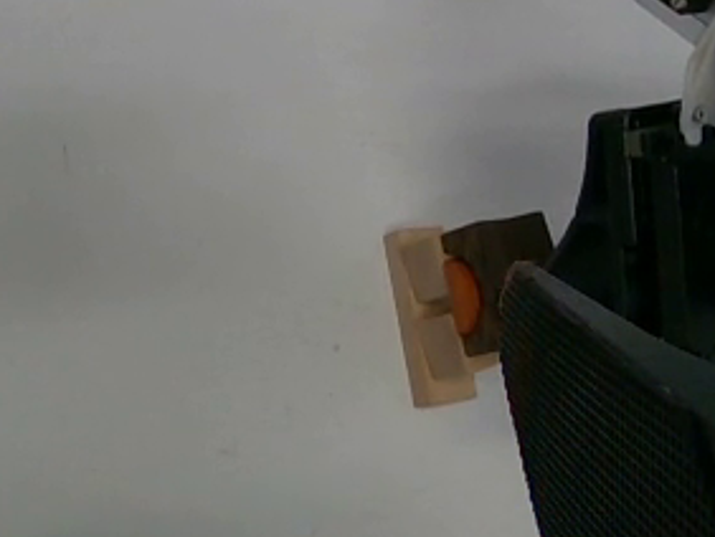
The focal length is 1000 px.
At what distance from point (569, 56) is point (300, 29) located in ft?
0.62

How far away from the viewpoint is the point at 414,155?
549 mm

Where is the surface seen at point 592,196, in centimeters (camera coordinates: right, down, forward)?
(8.8, -2.8, 38.6)

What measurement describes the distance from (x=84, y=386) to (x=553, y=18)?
0.37 metres

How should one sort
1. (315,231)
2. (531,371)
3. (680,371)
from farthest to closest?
(315,231) > (531,371) > (680,371)

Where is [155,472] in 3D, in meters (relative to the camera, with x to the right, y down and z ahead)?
(-0.090, 0.090, 0.444)

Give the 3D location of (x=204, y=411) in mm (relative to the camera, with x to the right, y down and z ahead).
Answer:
(-71, 65, 460)

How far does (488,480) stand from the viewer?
1.757ft

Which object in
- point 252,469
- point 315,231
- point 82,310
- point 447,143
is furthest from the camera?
point 447,143

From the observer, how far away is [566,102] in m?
0.62

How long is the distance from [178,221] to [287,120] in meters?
0.09

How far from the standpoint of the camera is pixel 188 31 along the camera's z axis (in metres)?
0.49

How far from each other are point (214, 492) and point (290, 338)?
0.08 meters

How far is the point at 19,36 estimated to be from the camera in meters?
0.44

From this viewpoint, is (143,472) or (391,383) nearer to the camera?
(143,472)

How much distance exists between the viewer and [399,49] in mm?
558

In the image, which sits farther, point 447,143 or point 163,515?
point 447,143

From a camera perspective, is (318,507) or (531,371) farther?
(318,507)

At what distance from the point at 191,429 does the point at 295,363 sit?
0.06m

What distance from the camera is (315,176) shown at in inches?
20.25

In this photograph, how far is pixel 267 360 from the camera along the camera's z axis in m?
0.48

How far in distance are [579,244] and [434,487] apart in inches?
6.86

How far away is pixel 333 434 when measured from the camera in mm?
493
